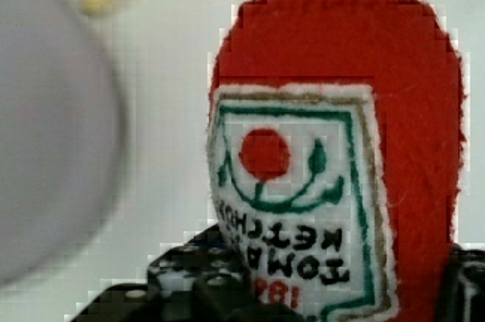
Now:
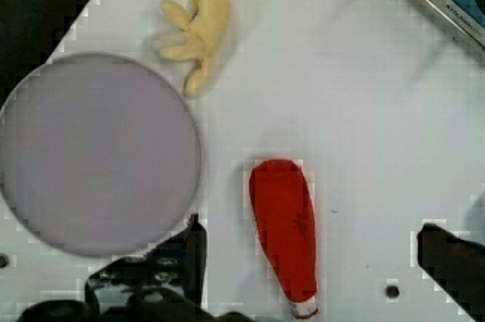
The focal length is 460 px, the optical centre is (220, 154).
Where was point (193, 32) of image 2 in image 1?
out of view
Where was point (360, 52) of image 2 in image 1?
out of view
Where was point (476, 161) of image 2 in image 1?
out of view
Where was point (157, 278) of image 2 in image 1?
on the gripper
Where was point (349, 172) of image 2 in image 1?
out of view
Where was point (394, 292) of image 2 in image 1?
out of view
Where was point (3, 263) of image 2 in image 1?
out of view
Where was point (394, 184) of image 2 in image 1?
out of view
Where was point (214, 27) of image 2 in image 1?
out of view
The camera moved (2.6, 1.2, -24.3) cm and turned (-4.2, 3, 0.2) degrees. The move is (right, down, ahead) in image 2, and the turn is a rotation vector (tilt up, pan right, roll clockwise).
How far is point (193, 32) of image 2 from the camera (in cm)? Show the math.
Match in image 1: out of view, so can't triangulate
Depth ~ 49.6 cm
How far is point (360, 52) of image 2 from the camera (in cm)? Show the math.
Match in image 1: out of view, so can't triangulate
Depth ~ 52.0 cm
